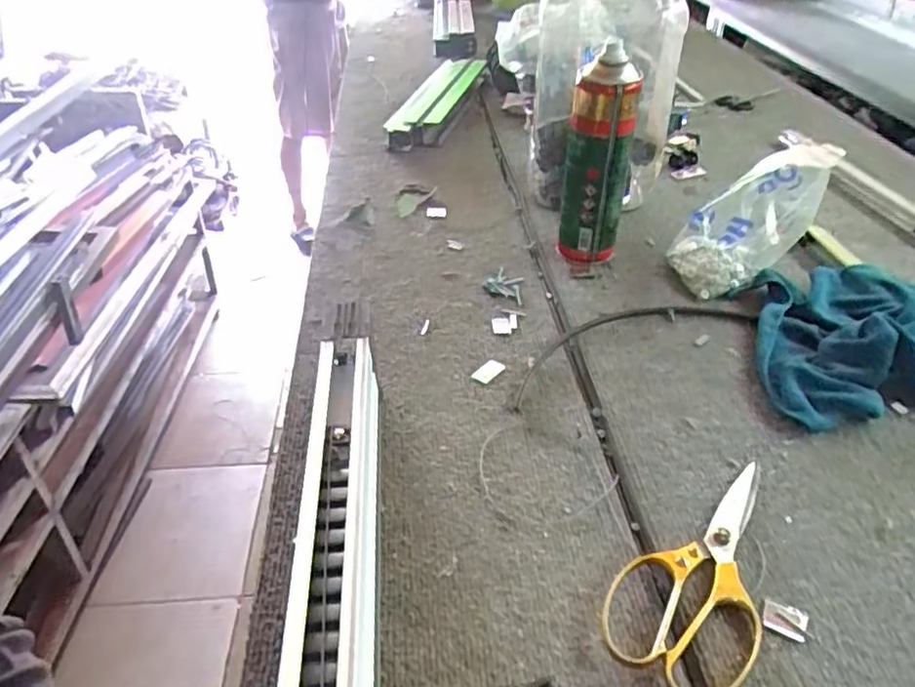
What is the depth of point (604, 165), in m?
0.663
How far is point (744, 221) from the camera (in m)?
0.648
